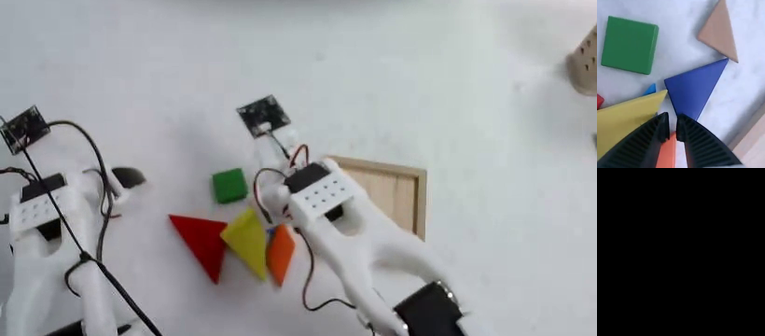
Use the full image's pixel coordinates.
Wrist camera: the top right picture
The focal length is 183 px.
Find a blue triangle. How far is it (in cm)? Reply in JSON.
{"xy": [693, 88], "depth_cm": 12.7}
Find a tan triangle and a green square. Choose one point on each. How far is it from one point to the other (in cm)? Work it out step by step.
Tan triangle: at (719, 31), depth ≈ 12.1 cm
Green square: at (629, 44), depth ≈ 12.4 cm
Offset across the image ≈ 6.0 cm
Depth offset = 12.4 − 12.1 = 0.3 cm
Total distance = √(offset across the image² + depth offset²) = √(6.0² + 0.3²) = 6.0 cm
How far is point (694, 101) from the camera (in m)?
0.129
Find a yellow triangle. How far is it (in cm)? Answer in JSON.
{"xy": [617, 121], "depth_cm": 12.5}
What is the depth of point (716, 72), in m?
0.126
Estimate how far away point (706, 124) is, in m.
0.137
